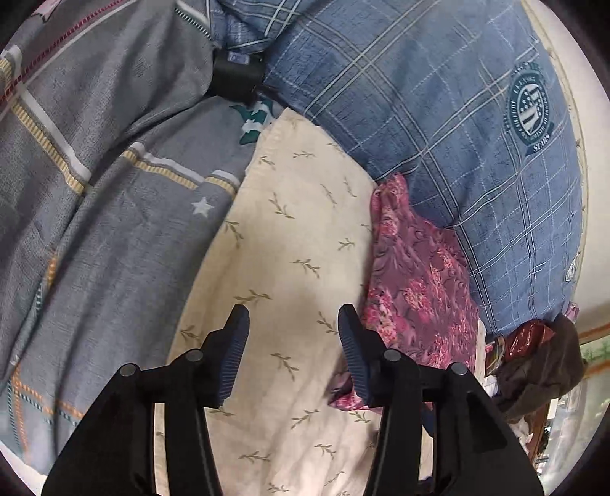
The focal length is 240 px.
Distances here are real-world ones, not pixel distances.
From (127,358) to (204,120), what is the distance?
203 mm

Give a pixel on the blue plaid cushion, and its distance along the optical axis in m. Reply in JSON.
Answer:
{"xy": [439, 115], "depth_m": 0.227}

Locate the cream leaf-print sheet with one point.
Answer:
[297, 229]

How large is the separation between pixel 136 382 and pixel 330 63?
0.314 meters

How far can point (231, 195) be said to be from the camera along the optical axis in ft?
0.586

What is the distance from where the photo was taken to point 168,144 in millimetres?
156

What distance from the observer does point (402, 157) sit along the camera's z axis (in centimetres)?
28.2

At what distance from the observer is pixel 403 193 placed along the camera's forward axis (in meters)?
0.270

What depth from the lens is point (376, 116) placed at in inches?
9.70

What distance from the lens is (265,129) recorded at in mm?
212

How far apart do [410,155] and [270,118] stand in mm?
194

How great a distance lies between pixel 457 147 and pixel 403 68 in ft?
0.447

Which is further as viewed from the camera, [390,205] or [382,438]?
[390,205]

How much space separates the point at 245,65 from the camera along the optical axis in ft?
0.627

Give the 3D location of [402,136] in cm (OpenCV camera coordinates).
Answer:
(13.9, -15.0, 26.1)

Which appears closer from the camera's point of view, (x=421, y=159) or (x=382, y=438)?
(x=382, y=438)

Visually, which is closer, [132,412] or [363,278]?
[132,412]

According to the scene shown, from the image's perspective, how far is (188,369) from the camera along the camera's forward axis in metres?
0.068

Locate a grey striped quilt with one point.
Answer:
[95,172]

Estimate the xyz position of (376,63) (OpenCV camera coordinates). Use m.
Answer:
(0.093, -0.218, 0.196)
